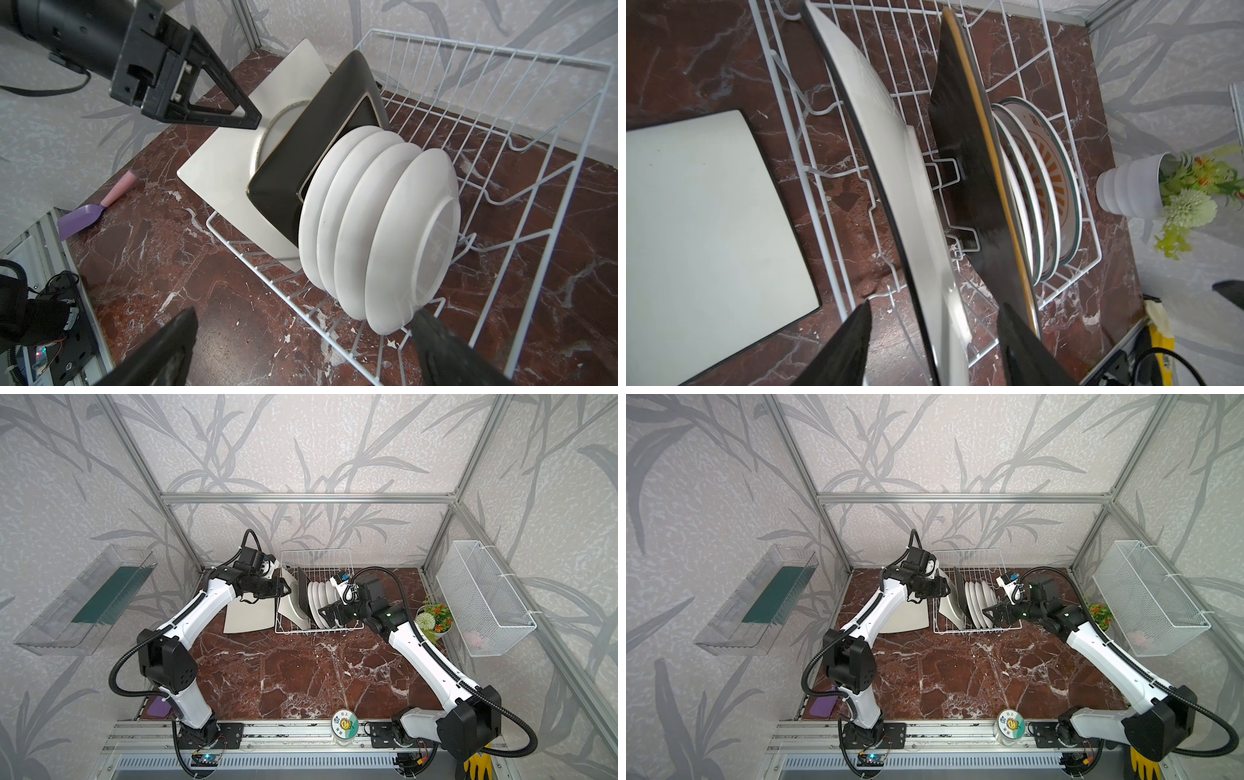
The side of the gripper that the outermost round plate located at <411, 240> is on is the right.
The forward distance from the fingertips along the gripper's pointing direction to the outermost round plate located at <411, 240> is 9.2 cm.
